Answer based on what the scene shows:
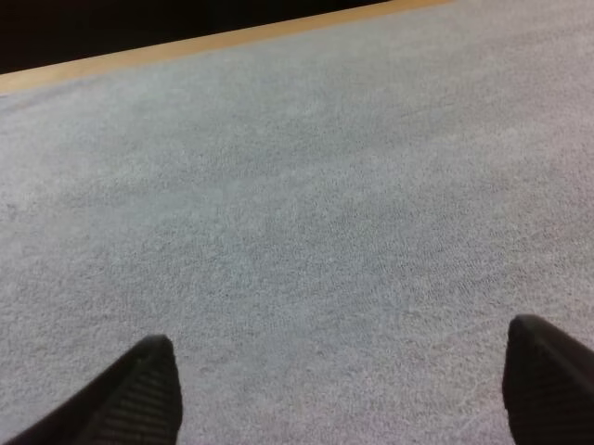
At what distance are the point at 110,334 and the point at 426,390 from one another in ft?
0.58

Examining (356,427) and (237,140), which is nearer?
(356,427)

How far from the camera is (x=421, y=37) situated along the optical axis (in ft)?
1.78

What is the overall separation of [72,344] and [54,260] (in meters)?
0.08

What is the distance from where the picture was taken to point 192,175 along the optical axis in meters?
0.43

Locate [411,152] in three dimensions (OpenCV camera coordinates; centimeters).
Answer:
(7.5, -5.9, 41.4)

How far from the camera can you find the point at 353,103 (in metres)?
0.47

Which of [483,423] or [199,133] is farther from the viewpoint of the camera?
[199,133]

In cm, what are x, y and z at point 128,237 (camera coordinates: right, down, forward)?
(-12.2, 0.4, 38.5)

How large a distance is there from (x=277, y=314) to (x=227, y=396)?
0.178 ft

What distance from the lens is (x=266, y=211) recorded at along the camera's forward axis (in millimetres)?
387

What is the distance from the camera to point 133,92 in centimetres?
53.4

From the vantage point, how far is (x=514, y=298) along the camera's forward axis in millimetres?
308

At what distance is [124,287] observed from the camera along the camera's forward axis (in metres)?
0.35

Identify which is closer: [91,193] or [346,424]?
[346,424]

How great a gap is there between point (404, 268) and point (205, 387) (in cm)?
13.1

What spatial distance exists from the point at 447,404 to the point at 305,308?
0.09m

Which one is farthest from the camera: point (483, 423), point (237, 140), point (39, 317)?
point (237, 140)

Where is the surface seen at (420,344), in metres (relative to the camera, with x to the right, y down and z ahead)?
(0.058, 0.058, 0.294)

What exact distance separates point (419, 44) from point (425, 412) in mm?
377

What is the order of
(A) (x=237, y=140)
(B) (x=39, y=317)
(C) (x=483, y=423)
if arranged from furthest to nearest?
(A) (x=237, y=140) > (B) (x=39, y=317) > (C) (x=483, y=423)

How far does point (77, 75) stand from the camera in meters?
0.57

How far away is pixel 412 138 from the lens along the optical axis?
427 mm
